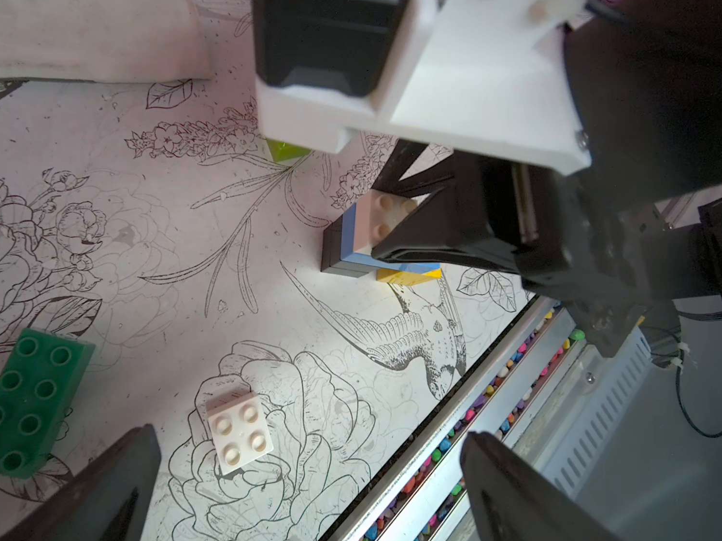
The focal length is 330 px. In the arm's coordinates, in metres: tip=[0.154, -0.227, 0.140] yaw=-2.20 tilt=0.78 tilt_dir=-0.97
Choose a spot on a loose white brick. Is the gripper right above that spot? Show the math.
Loose white brick: at (240, 431)
Going straight down, the gripper lands at: (255, 402)
Gap right in the picture ≈ -0.008 m
Gap up in the picture ≈ -0.014 m
Picture right, in the arm's axes = (cos(yaw), sin(yaw)) = (cos(-2.20), sin(-2.20)) = (-0.589, -0.808)
Picture up, in the arm's axes = (-sin(yaw), cos(yaw)) = (0.808, -0.589)
Move = gap right × picture right + gap up × picture up = -0.008 × (-0.589, -0.808) + (-0.014) × (0.808, -0.589) = (-0.007, 0.015) m
Goal = tip + move = (0.154, -0.227) + (-0.007, 0.015) = (0.147, -0.212) m
Distance to move = √((-0.007)² + 0.015²) = 0.017 m
Lined up (within 0.02 m)? 0.017 < 0.02, so yes
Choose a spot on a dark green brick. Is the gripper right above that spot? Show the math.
Dark green brick: at (24, 403)
Going straight down, the gripper lands at: (255, 402)
Gap right in the picture ≈ -0.115 m
Gap up in the picture ≈ 0.004 m
Picture right, in the arm's axes = (cos(yaw), sin(yaw)) = (cos(-2.20), sin(-2.20)) = (-0.589, -0.808)
Picture up, in the arm's axes = (-sin(yaw), cos(yaw)) = (0.808, -0.589)
Move = gap right × picture right + gap up × picture up = -0.115 × (-0.589, -0.808) + 0.004 × (0.808, -0.589) = (0.071, 0.091) m
Goal = tip + move = (0.154, -0.227) + (0.071, 0.091) = (0.225, -0.136) m
Distance to move = √(0.071² + 0.091²) = 0.115 m
Lined up (within 0.02 m)? 0.115 ≥ 0.02, so no
